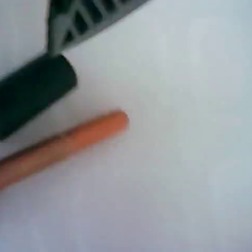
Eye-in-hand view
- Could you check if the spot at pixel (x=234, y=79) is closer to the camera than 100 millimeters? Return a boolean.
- False
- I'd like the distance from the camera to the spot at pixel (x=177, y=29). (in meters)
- 0.180 meters from the camera.
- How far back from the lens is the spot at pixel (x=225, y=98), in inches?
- Depth: 7.0 inches.
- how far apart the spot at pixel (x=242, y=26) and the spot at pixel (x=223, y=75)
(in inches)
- Close to 1.4 inches.
